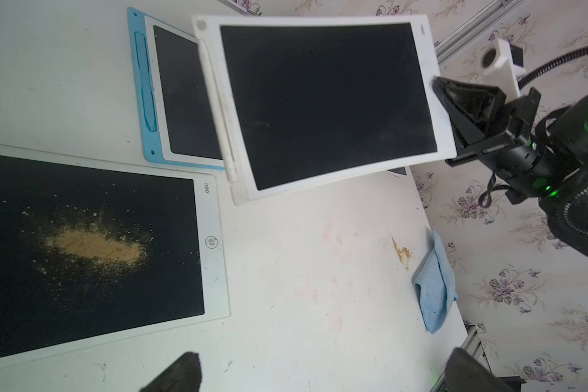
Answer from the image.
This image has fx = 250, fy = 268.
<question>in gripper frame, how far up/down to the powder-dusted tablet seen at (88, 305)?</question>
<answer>down by 5.7 cm</answer>
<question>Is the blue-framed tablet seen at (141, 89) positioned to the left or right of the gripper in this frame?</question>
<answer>left</answer>
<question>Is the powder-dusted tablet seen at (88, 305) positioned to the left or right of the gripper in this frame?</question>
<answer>left</answer>
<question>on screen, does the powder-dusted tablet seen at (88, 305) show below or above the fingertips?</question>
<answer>above</answer>
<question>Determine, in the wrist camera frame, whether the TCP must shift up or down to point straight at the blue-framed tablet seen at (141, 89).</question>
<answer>up</answer>
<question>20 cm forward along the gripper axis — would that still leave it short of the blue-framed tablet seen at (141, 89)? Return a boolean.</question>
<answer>true</answer>
